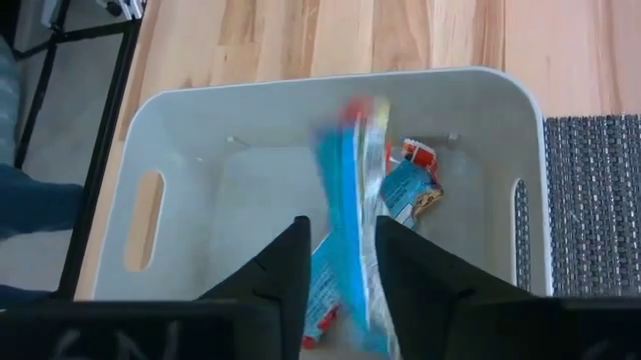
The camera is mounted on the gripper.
Relative to the hand, does the tub located at (250, 100) fall on the left or right?
1: left
2: right
1: left
